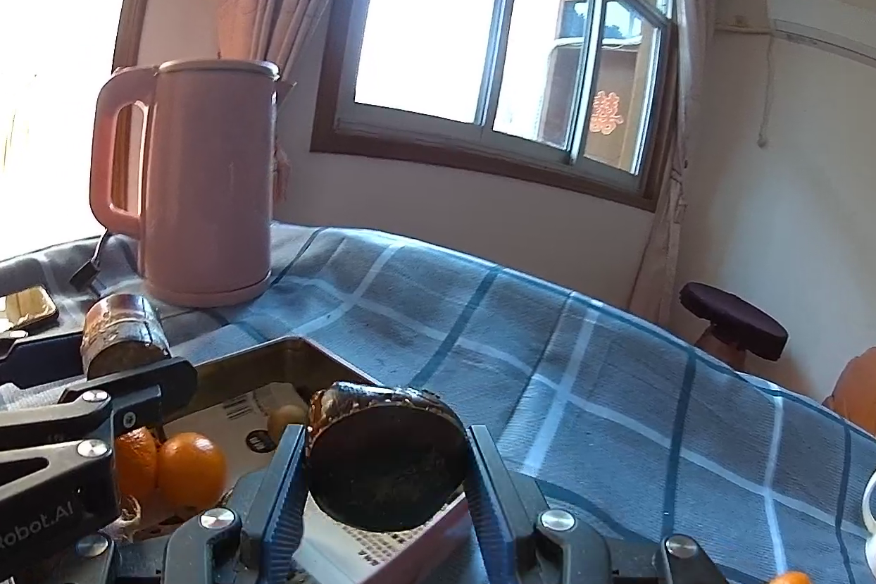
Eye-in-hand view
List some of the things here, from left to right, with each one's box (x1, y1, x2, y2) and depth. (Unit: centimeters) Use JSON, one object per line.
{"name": "pink electric kettle", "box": [90, 60, 278, 307], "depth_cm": 36.1}
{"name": "small orange fruit", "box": [157, 432, 227, 510], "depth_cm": 17.3}
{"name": "dark round stool", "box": [680, 282, 788, 371], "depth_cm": 140.1}

